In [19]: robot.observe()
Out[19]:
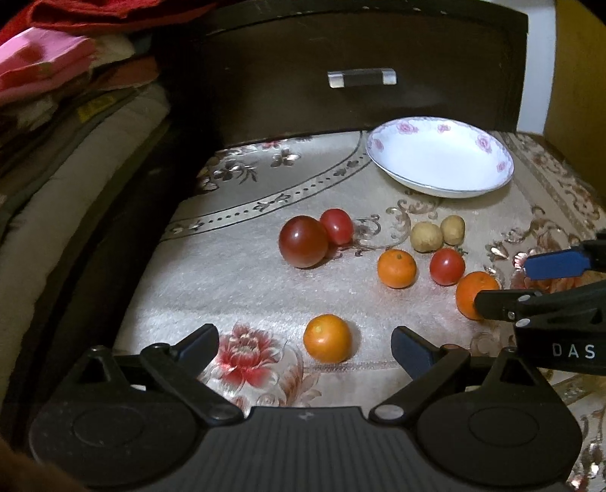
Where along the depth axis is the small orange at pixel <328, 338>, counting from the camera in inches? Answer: 6.5 inches
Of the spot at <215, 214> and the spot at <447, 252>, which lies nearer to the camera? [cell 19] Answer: The spot at <447, 252>
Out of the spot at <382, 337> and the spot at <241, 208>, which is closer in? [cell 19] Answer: The spot at <382, 337>
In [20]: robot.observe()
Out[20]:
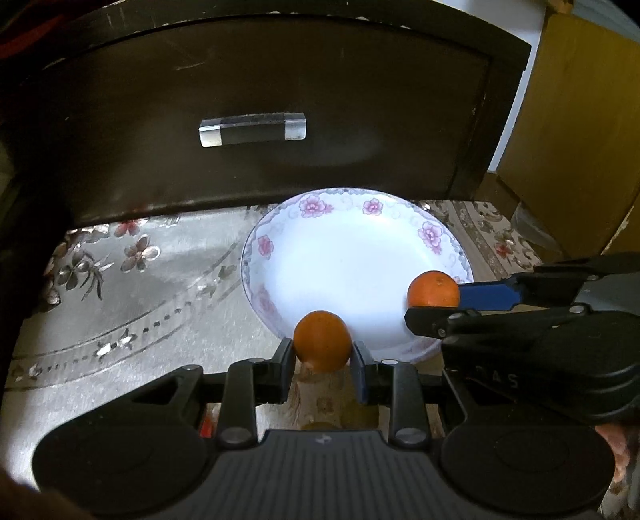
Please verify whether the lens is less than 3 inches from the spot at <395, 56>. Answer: No
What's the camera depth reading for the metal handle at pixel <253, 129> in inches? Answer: 8.5 inches
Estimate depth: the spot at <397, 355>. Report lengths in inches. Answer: 7.3 inches
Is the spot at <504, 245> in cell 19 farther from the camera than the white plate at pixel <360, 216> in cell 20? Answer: No
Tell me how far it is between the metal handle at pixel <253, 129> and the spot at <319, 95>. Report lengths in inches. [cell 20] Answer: 2.5 inches
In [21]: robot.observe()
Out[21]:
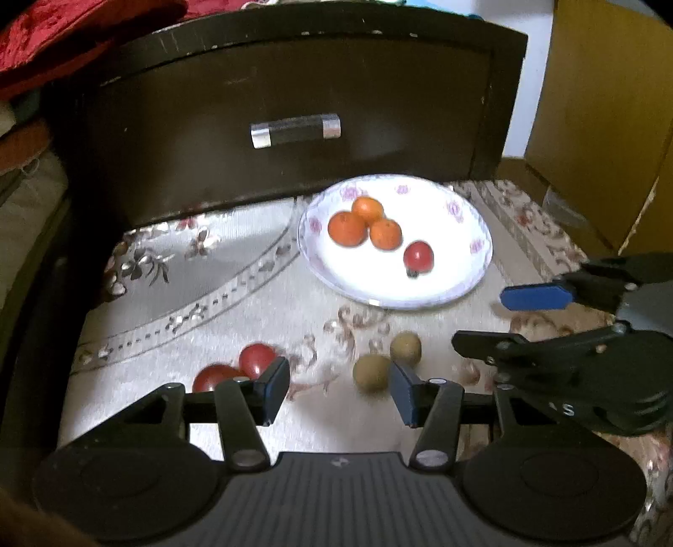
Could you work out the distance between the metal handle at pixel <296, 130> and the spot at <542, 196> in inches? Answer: 32.3 inches
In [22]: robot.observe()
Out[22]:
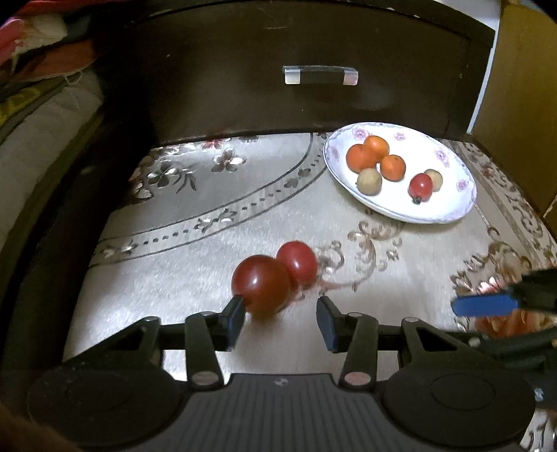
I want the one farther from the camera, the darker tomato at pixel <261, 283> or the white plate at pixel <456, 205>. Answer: The white plate
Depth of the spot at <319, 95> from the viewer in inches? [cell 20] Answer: 8.6 inches
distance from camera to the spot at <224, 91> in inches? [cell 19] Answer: 13.2 inches
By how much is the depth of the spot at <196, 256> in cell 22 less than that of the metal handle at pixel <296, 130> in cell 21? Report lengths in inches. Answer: 2.3 inches
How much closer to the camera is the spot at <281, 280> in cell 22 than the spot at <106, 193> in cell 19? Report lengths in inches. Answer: 2.7 inches
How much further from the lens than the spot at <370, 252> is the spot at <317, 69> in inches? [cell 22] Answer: 1.3 inches
